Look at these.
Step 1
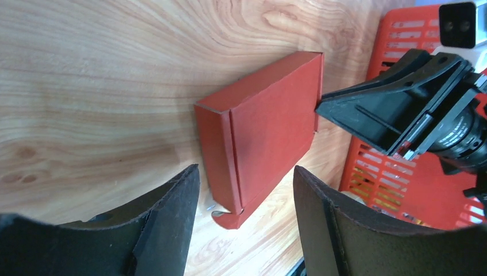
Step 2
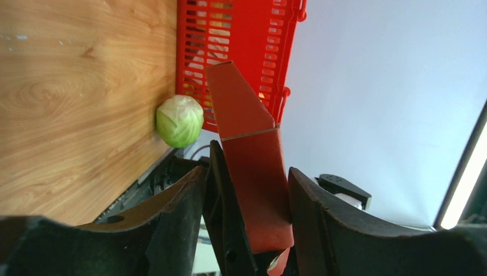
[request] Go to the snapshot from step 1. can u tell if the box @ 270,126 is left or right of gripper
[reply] Right
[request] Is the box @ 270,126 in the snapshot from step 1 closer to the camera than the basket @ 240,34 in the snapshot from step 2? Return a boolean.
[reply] True
